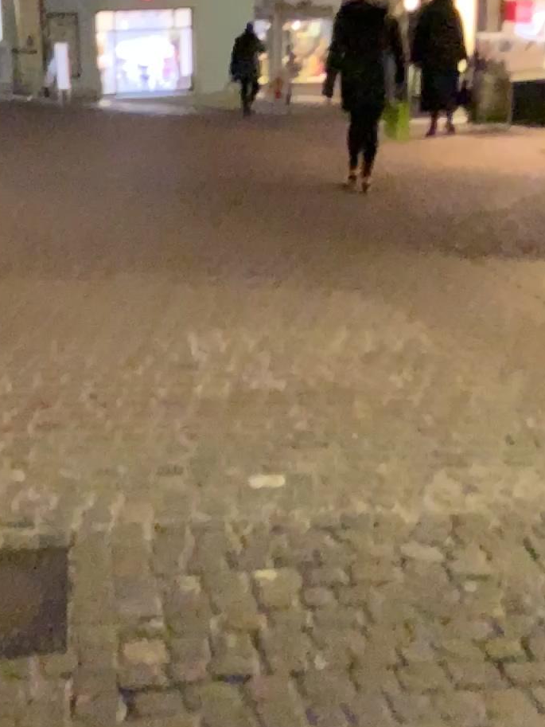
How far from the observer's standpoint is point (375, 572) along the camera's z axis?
2.94m

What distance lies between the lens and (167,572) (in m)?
2.91

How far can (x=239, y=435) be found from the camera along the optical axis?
3.94 meters

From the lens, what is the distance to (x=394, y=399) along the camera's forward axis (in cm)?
434

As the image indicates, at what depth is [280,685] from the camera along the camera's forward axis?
2.41 metres

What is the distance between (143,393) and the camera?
4378mm

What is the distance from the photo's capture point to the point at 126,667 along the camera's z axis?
8.14 feet
